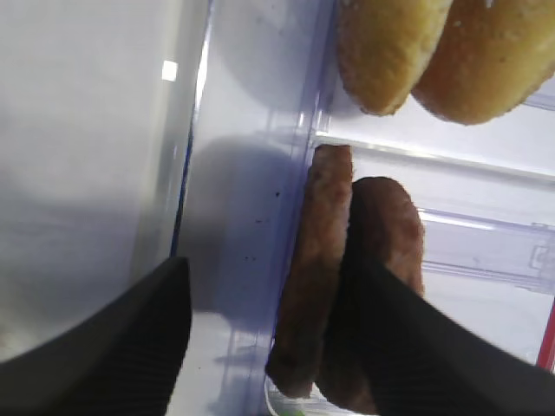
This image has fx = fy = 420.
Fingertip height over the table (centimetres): 9.9
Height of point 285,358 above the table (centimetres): 9.7
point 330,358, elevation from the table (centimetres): 8.4
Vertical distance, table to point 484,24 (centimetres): 8.5
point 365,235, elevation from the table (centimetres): 7.6
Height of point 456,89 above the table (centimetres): 7.3
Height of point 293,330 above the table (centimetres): 9.8
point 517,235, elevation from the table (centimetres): 0.0
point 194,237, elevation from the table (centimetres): 0.0
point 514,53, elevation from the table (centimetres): 9.0
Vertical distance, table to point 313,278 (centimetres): 9.8
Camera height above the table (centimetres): 21.4
